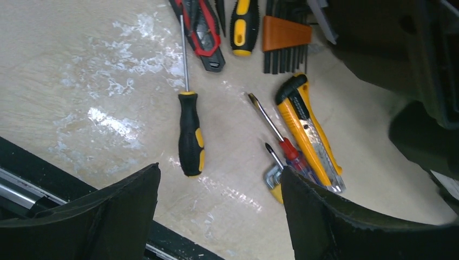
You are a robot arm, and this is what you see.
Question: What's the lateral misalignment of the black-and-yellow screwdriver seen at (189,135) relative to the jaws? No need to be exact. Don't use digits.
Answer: left by three centimetres

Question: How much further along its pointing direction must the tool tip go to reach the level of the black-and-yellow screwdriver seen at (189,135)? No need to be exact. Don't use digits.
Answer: six centimetres

